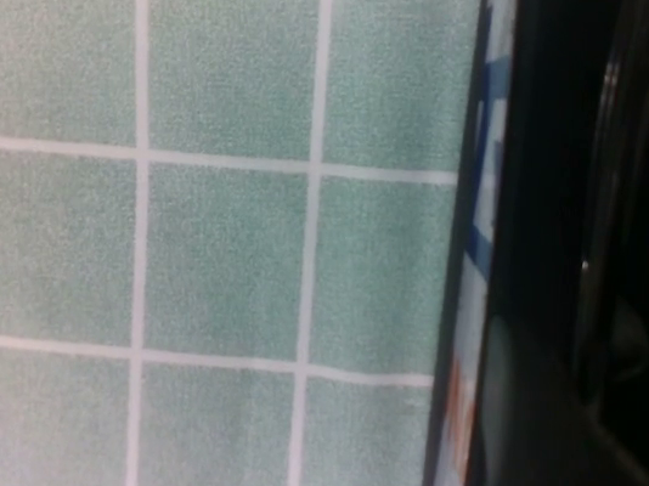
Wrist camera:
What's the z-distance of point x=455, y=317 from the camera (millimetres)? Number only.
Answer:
168
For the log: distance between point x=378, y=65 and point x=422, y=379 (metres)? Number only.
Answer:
0.072
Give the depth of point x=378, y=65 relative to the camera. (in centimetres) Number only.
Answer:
16.0
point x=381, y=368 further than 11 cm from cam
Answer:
yep
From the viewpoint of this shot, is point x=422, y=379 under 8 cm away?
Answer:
nope
